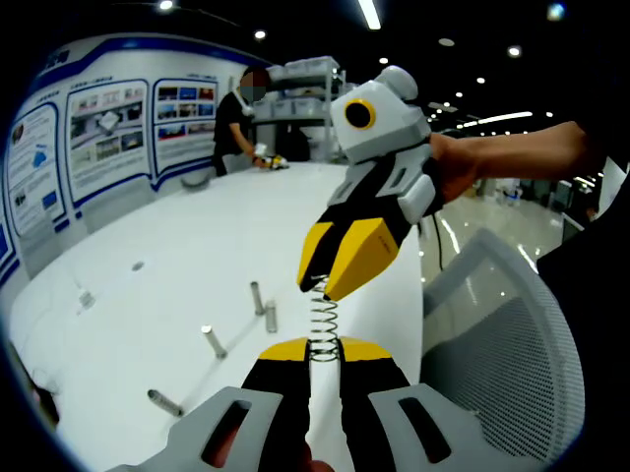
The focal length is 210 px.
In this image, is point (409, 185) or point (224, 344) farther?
point (224, 344)

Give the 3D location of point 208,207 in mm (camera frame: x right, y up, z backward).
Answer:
(-414, 124, -703)

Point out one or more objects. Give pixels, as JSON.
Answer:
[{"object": "spring", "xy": [324, 319]}, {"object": "mesh chair", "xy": [492, 355]}]

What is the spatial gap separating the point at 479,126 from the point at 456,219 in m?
4.479

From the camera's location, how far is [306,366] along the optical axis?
0.252 ft

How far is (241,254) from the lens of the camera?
436 mm

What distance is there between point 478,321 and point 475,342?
3.0cm

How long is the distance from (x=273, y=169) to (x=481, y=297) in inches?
56.26

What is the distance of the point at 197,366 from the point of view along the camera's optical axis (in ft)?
0.650

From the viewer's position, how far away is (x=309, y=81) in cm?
199.3

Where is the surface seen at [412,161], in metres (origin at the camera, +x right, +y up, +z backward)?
(0.067, 0.056, -0.129)

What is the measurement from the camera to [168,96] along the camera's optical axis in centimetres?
136.9

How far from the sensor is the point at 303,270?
0.122 metres

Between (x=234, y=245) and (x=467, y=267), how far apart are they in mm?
476

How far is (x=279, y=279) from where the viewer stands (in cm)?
36.7

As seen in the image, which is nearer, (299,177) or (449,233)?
(299,177)

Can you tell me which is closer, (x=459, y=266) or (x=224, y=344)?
(x=224, y=344)

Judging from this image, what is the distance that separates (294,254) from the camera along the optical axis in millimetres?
445
